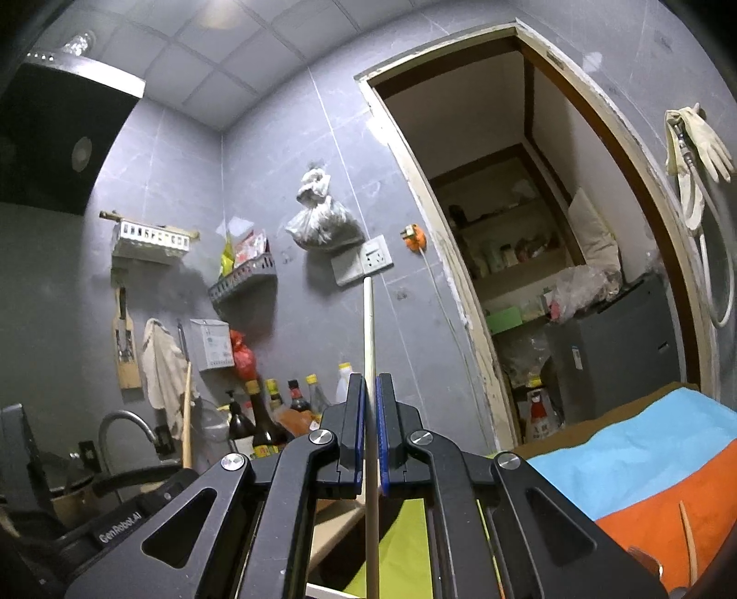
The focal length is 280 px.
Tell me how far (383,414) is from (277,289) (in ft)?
2.854

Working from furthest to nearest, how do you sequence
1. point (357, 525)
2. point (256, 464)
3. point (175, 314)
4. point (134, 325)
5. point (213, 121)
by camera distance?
point (213, 121) > point (175, 314) > point (134, 325) > point (357, 525) > point (256, 464)

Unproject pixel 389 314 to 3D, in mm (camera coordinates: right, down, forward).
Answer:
(62, 19, 737)

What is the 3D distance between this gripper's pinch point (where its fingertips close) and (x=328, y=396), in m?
0.717

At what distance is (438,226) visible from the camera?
0.705 meters

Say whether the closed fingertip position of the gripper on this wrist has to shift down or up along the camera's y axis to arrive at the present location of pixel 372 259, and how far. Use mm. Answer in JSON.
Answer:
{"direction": "up", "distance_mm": 165}

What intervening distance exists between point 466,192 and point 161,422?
2.220 meters

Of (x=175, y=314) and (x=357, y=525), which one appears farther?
(x=175, y=314)

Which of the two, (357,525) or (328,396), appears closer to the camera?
(357,525)

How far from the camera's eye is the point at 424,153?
6.022 feet

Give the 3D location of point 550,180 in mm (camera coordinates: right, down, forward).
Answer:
(1273, -878, 1505)

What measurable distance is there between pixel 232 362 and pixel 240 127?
3.743 ft

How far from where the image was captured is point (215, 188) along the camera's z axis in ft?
3.511

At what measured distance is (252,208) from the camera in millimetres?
996

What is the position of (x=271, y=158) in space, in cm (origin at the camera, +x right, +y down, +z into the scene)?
(-37.7, -59.4, 97.6)

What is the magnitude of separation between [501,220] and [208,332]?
1.925 meters

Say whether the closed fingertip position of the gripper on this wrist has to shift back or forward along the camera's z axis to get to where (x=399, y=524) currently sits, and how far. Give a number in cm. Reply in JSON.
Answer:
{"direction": "forward", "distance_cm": 16.1}

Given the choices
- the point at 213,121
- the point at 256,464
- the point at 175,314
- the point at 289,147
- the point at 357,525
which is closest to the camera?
the point at 256,464

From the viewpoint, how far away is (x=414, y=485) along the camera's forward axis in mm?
66

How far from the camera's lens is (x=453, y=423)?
649 mm

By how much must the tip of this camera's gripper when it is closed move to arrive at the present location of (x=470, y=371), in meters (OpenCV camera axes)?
(0.254, 0.118, 0.516)

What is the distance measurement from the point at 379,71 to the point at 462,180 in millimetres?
1316

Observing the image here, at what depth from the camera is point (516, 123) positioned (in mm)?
1500

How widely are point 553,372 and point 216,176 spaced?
6.436 feet

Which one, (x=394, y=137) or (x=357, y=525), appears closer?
(x=357, y=525)

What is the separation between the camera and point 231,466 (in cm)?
6.3

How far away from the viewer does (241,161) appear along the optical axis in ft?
3.494
